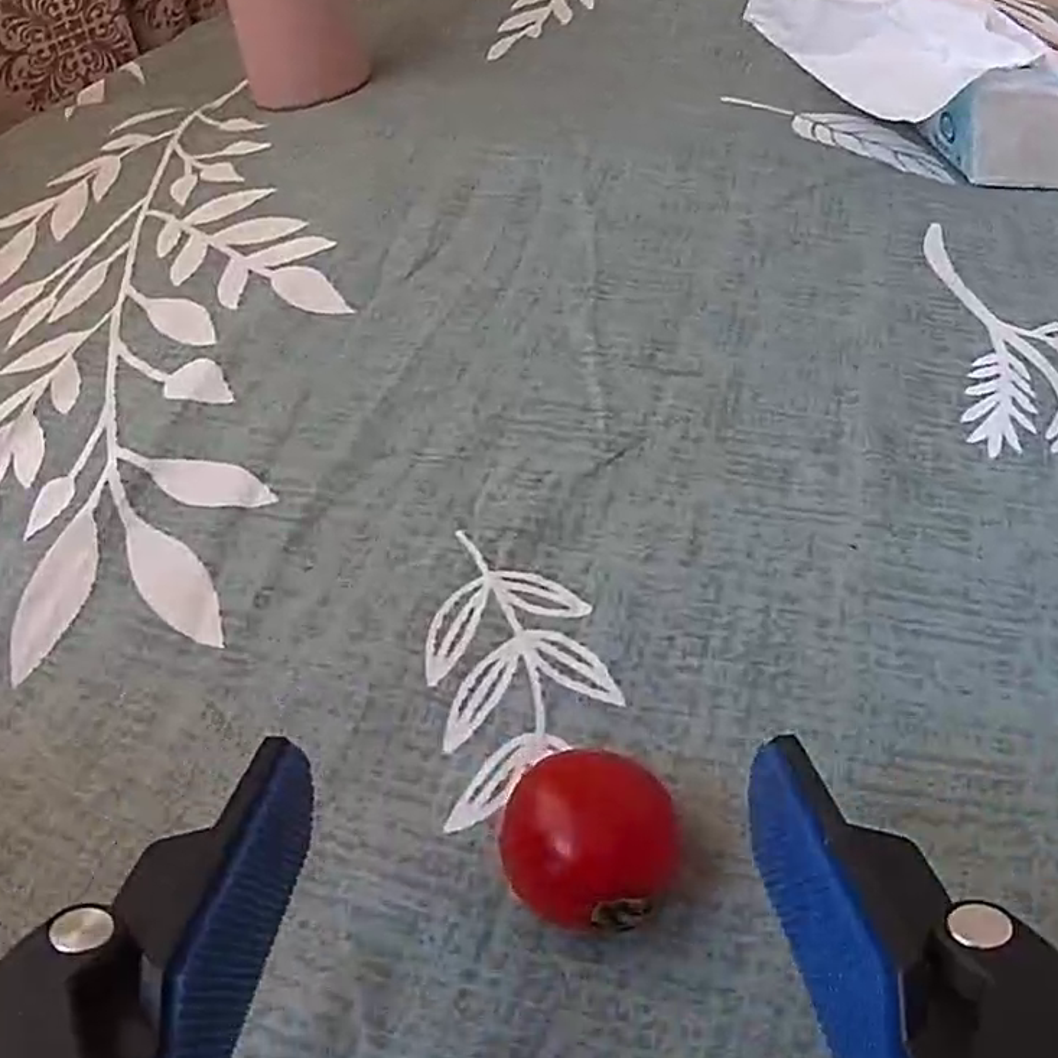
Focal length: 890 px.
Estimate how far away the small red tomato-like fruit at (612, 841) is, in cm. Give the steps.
True span: about 2.7 cm
Edge pixels: (501, 830), (678, 848)
Apparent span = sqrt((678 - 501)^2 + (848 - 830)^2) = 178 px
Depth = focal length * true span / apparent span = 890 * 2.7 / 178 = 13.5 cm
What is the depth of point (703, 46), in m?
0.390
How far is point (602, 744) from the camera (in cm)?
16.0
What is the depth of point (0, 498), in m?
0.223
